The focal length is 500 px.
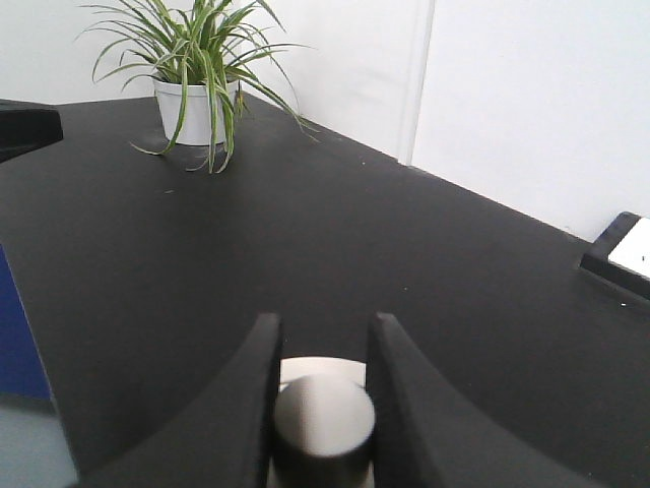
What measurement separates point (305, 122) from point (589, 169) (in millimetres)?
709

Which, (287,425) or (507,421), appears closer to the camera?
(287,425)

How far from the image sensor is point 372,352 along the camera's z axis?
109mm

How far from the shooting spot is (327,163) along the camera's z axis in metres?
1.04

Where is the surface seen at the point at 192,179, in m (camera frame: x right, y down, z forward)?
(-0.237, -0.086, 0.907)

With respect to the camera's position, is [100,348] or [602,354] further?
[602,354]

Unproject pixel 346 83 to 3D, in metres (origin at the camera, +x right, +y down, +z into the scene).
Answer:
(0.054, -0.332, 1.167)

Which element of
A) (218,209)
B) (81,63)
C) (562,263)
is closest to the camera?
(562,263)

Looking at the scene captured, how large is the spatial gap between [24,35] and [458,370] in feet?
4.17

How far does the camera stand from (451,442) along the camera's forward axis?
0.230 ft

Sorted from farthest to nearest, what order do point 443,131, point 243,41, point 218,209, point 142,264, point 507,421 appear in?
point 243,41 → point 443,131 → point 218,209 → point 142,264 → point 507,421

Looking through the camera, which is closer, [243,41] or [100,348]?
[100,348]

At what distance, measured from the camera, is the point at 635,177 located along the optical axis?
719mm

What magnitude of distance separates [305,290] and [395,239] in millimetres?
198

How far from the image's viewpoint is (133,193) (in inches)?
32.82

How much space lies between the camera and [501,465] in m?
0.07

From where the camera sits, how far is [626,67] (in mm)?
693

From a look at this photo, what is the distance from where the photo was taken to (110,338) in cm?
51.9

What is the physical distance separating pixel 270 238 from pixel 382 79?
0.52m

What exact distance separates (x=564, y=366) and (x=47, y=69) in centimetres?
132.9

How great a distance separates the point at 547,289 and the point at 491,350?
0.17 meters

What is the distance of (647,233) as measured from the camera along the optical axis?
69.0 centimetres

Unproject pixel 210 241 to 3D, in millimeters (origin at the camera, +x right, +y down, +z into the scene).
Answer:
(-161, 21, 714)
